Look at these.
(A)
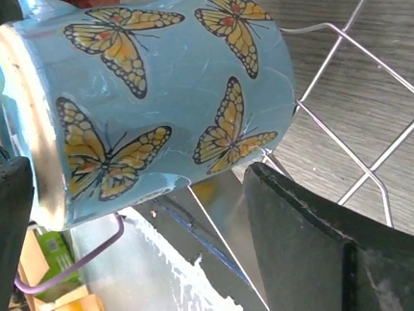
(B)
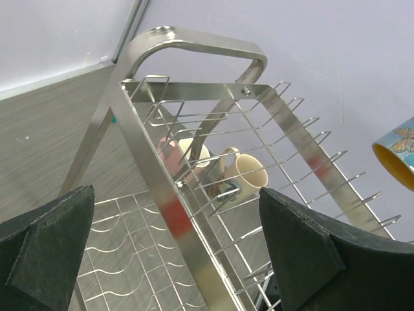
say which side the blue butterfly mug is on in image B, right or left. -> Right
